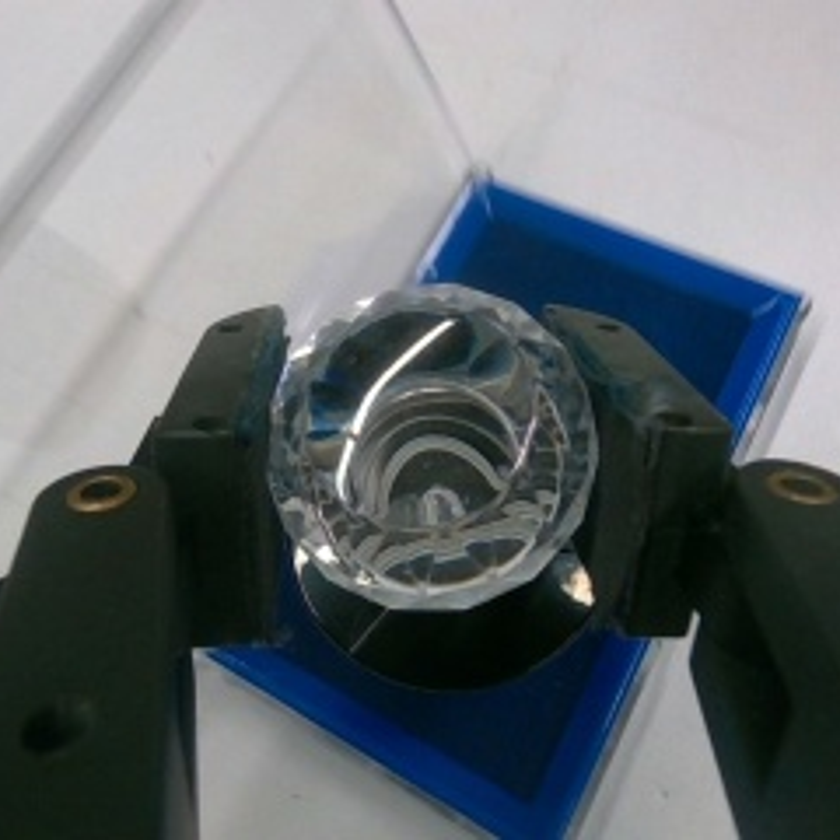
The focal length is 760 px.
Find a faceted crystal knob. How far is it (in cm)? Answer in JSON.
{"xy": [442, 383], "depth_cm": 10.2}
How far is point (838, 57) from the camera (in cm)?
20.7
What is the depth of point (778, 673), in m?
0.07
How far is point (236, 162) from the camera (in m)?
0.22
